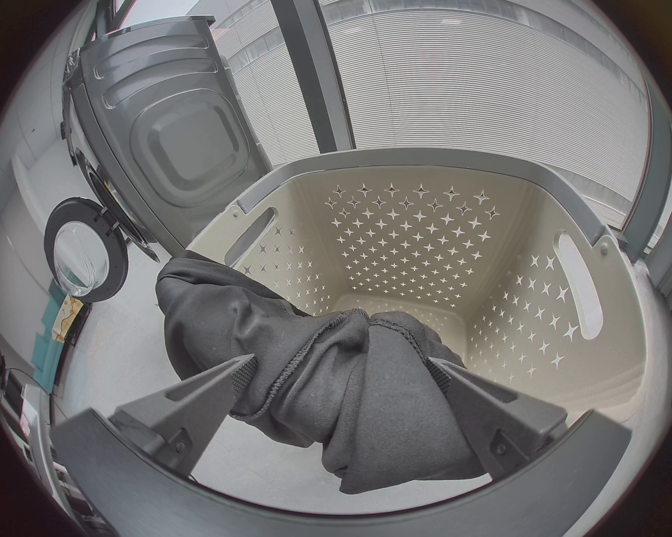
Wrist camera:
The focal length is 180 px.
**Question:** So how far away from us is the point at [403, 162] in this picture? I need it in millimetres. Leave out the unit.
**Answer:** 204

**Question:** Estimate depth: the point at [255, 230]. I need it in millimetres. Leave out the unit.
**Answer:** 239

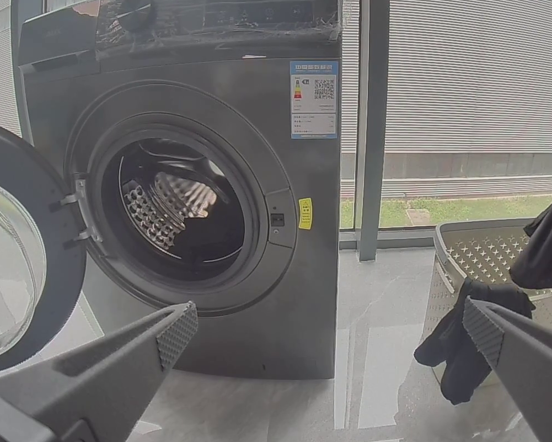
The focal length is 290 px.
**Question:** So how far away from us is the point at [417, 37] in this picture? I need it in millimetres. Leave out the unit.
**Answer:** 772

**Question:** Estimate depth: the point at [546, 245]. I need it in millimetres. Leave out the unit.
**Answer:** 244

